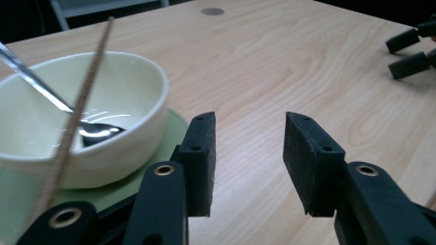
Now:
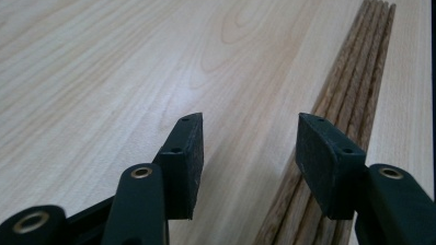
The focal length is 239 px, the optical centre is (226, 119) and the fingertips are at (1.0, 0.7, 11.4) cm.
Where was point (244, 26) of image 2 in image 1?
[366, 135]
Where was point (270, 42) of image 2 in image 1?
[386, 150]
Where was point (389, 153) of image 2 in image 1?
out of view
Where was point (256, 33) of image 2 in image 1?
[375, 142]
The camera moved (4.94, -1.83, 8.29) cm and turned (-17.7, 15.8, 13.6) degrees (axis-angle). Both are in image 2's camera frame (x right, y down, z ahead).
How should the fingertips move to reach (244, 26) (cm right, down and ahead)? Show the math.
In image 1: (366, 135)
Lens distortion: small
Corrected for the turn = (366, 135) rotated by (17.7, -15.8, -13.6) degrees = (284, 38)
Disparity in x = 284 - 244 = 40 px
Pixels from centre = 284 - 226 = 58 px
Depth = (focal length * move right - pixels from centre * move ahead) / disparity = (239 * 4.94 - 58 * 8.29) / 40 = (1180.66 - 480.82) / 40 = 699.84 / 40 = 17.5 cm
Right of the camera = (x - centre x) * depth / focal length = (244 - 226) * 17.5 / 239 = 1.3 cm
Down from the camera = (y - centre y) * depth / focal length = (26 - 119) * 17.5 / 239 = -6.8 cm
Offset = (right, down, depth) - fingertips = (1.3, -6.8, 17.5) - (1.0, 0.7, 11.4) = (0.3, -7.5, 6.1) cm
Would the fingertips close on that exact spot? no
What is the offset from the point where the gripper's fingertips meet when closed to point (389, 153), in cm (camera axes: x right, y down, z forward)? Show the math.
In image 1: out of view, so can't triangulate
Depth ~ 13.0 cm
Right of the camera = (x - centre x) * depth / focal length = (389 - 226) * 13.0 / 239 = 8.9 cm
Down from the camera = (y - centre y) * depth / focal length = (153 - 119) * 13.0 / 239 = 1.8 cm
Offset = (right, down, depth) - fingertips = (8.9, 1.8, 13.0) - (1.0, 0.7, 11.4) = (7.9, 1.1, 1.6) cm
Would the fingertips close on that exact spot? no
